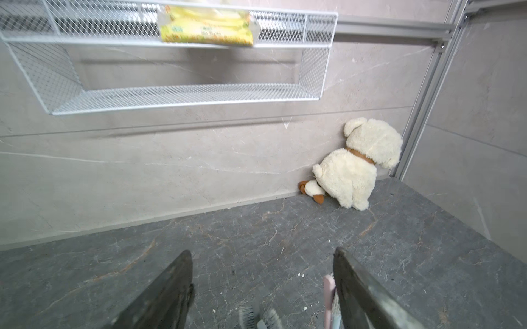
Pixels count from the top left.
The lateral offset of the pink brush from the gripper fingertips is 6.3 cm right.
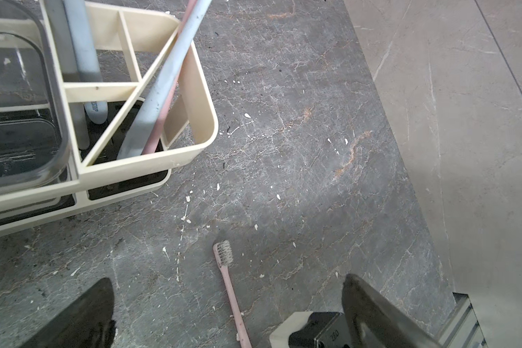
The lateral offset of the pink brush located at x=221, y=248 from the gripper fingertips is 0.8 cm left.
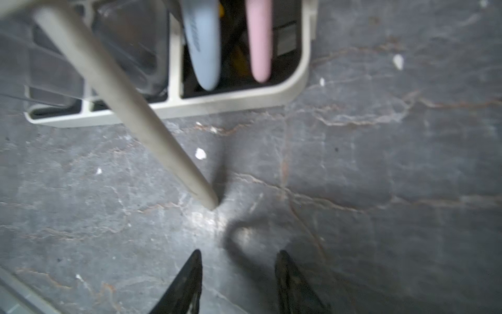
The lateral offset of the toothbrush located at x=199, y=11 from the gripper fingertips is 1.7 cm left.
